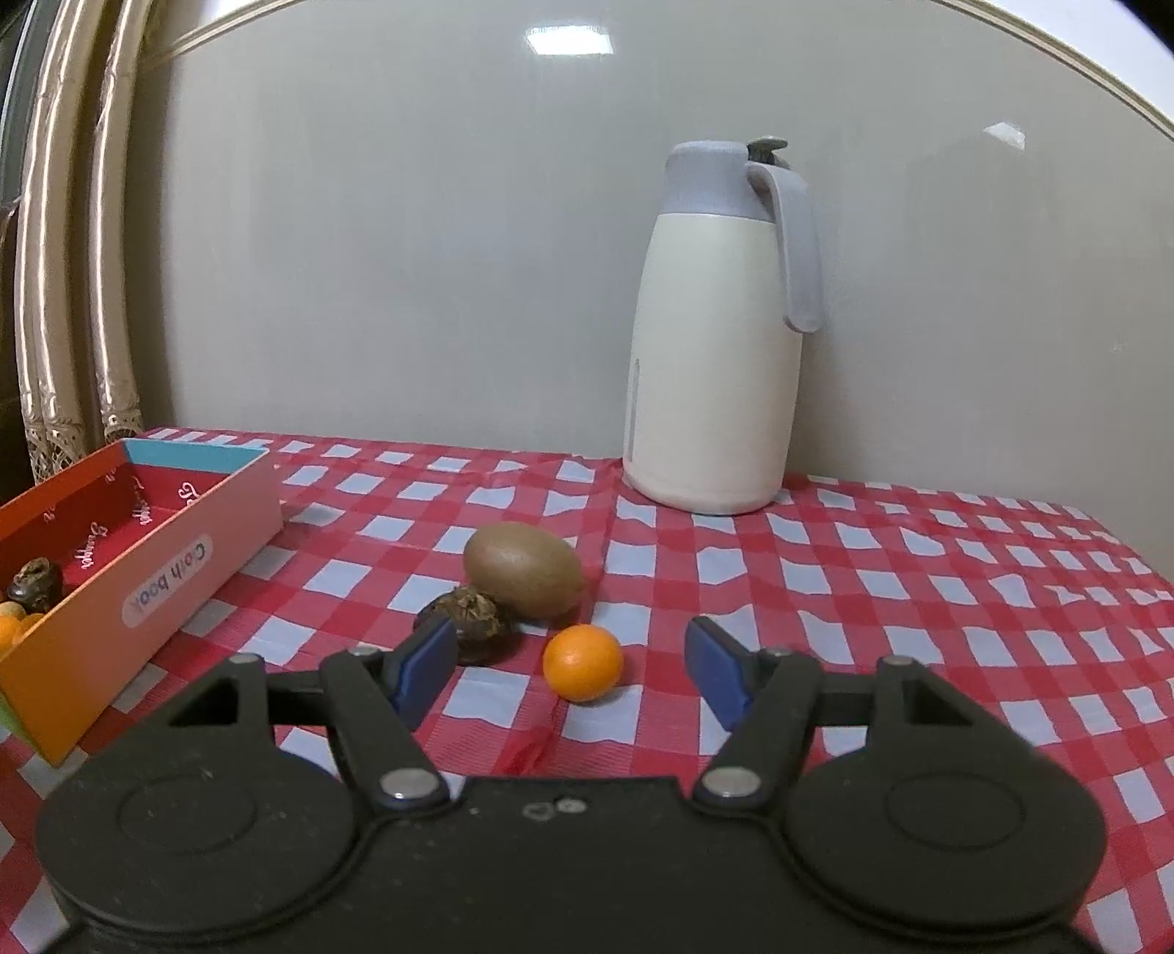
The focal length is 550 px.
Tap the kiwi near (523, 569) on its right side, camera view. Does the kiwi near (523, 569) end up farther or closer, relative to the cream jug near (716, 346)? farther
To wedge a folded napkin into the gap between the kiwi near (523, 569) and the cream jug near (716, 346), which side of the cream jug near (716, 346) should it go against, from the camera's view: left or right? left
Placing ten identical items end to end, which would make the shorter row: ten of the cream jug near (716, 346) or the small orange near (584, 661)? the small orange
If the camera can't move and both are equally far away, which of the small orange near (584, 661) or the cream jug near (716, 346) would need a more wide-angle setting to fill the picture? the cream jug
